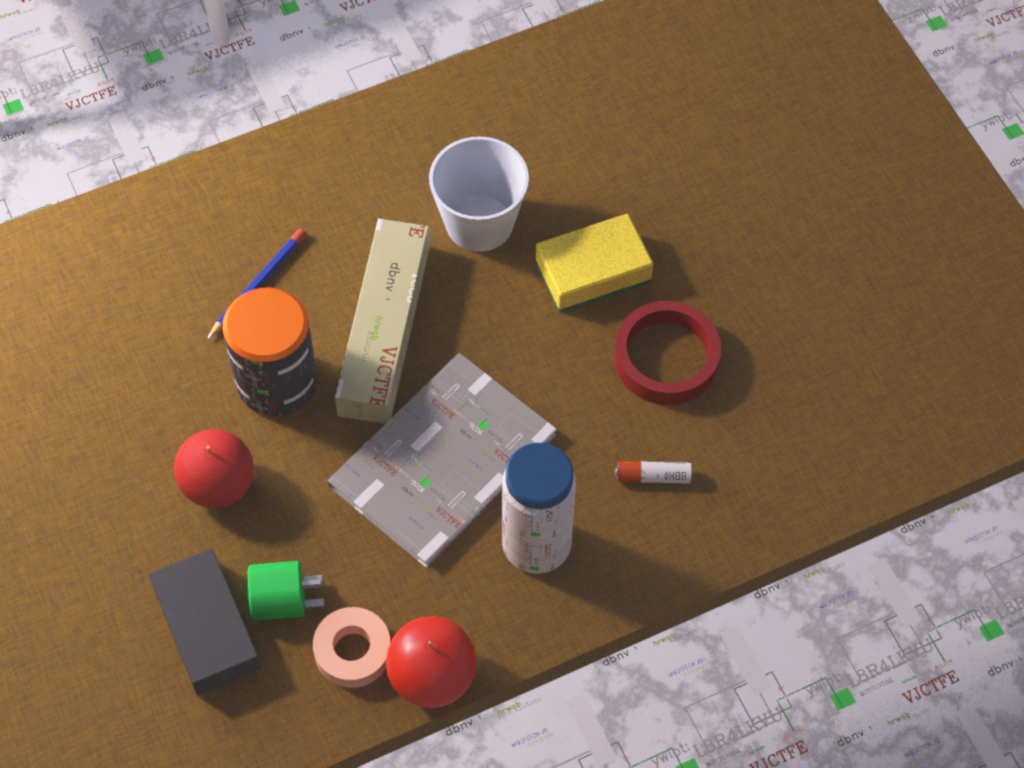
Find the distance between the box at column 205, row 621 and the camera. Answer in a sentence.
Answer:
The scene depth at the box at column 205, row 621 is 1.72 meters.
Work out how much farther the point at column 584, row 686 lies from the camera than the point at column 21, row 742 does. Answer in a sentence.
Answer:
Relative to the point at column 21, row 742, the point at column 584, row 686 is further back by 0.94 meters.
Which one is more distant from the lens: the point at column 301, row 366 or the point at column 759, row 591? Answer in a sentence.
Answer:
Comparing the point at column 301, row 366 with the point at column 759, row 591, the object at greater depth is the point at column 759, row 591.
which of the point at column 1020, row 193 and the point at column 179, row 499 does the camera see from farther away
Answer in a sentence.
Answer:
Comparing how far the point at column 1020, row 193 and the point at column 179, row 499 are from the camera, the farther is the point at column 1020, row 193.
What's the camera depth reading for the can at column 271, row 351? Answer in a sentence.
Answer:
The z-distance from the camera to the can at column 271, row 351 is 1.75 meters.
